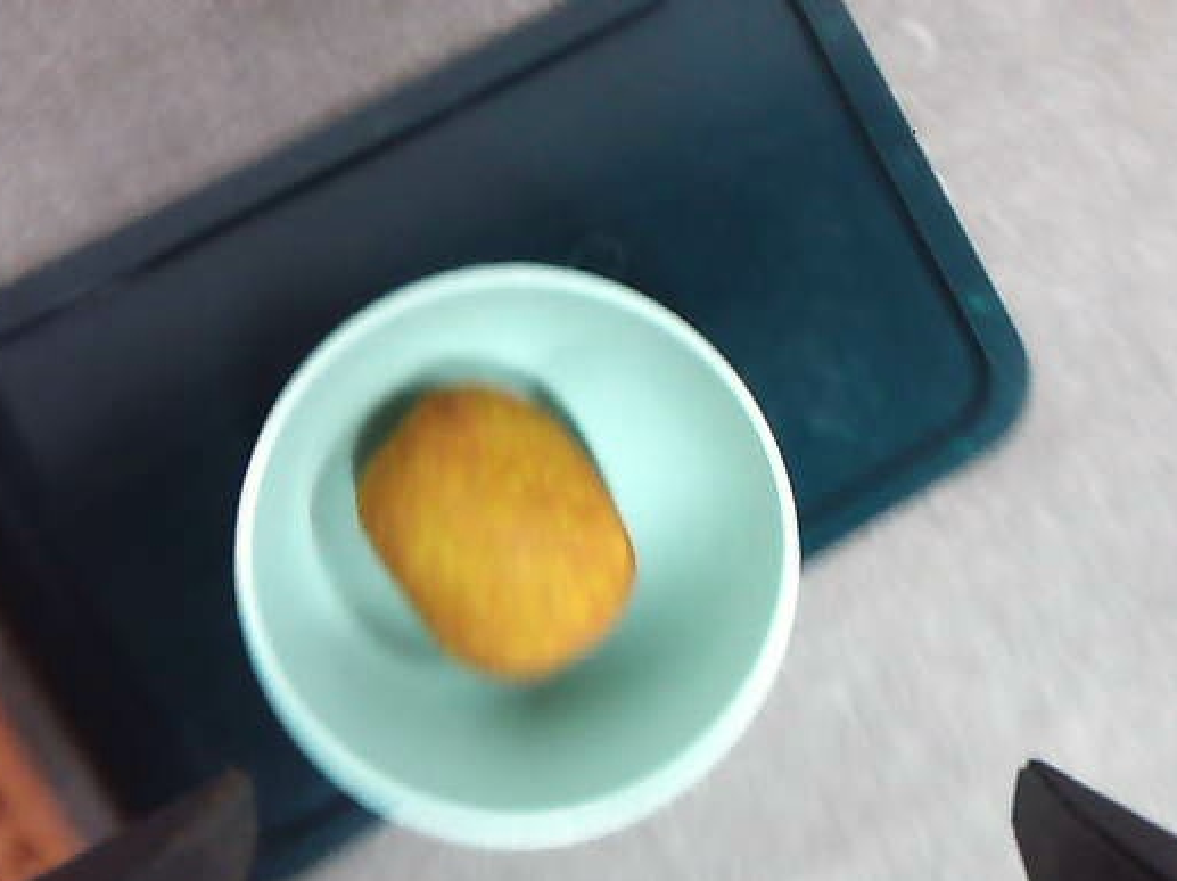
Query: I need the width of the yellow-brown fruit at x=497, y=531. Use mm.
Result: 55 mm
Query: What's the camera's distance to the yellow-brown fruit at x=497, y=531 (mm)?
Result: 237 mm
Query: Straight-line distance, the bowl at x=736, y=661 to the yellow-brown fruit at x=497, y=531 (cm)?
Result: 6.3 cm
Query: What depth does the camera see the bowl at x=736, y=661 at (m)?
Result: 0.242 m
